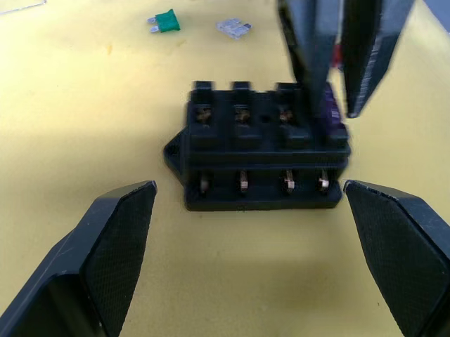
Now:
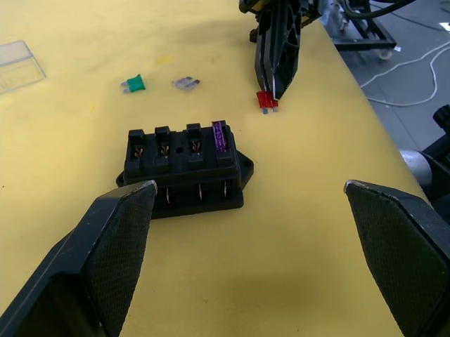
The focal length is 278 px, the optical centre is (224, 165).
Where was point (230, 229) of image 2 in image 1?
[318, 233]
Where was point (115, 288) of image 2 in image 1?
on the gripper
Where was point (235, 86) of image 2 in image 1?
hidden
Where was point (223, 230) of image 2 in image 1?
[309, 234]
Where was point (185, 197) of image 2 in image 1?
[261, 186]
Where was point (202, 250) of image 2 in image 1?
[285, 263]
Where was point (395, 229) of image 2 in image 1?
on the gripper
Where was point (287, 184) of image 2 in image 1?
[387, 174]
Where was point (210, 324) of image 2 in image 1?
out of view
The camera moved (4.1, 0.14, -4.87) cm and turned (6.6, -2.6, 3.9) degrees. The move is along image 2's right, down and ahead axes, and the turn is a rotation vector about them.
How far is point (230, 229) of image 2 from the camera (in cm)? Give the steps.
In image 1: (318, 233)
Lens distortion: small
Without the rotation = (318, 233) rotated by (-6.6, 2.6, -3.9) degrees = (342, 262)
Parallax in x = 342 − 230 = 112 px
Pixels from centre = 342 − 224 = 118 px
Depth = (focal length × move right − pixels from centre × move ahead) / parallax = (278 × 4.1 − 118 × (-4.87)) / 112 = (1139.8 − (-574.66)) / 112 = 1714.46 / 112 = 15.3 cm
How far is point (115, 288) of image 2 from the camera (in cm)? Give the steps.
In image 1: it moves with the camera, so can't triangulate
Depth ≈ 6.8 cm
